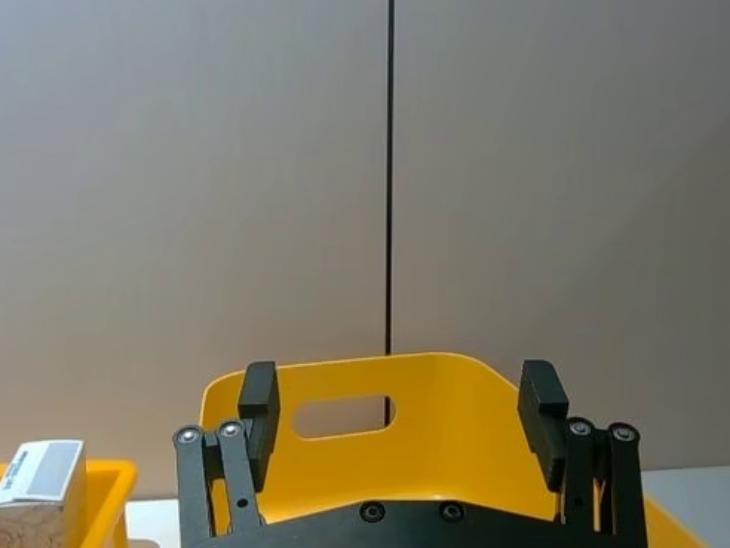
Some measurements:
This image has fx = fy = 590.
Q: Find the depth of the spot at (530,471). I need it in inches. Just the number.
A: 14.4
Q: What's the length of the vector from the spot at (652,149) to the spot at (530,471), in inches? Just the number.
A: 9.8
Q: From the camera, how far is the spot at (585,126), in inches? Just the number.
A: 16.6
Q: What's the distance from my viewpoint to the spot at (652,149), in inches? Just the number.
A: 16.8
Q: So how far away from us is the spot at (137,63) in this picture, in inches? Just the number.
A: 15.1
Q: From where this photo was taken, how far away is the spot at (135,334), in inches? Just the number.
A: 16.9
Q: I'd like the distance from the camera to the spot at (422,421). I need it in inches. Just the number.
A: 17.8
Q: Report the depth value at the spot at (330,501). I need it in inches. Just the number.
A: 17.6
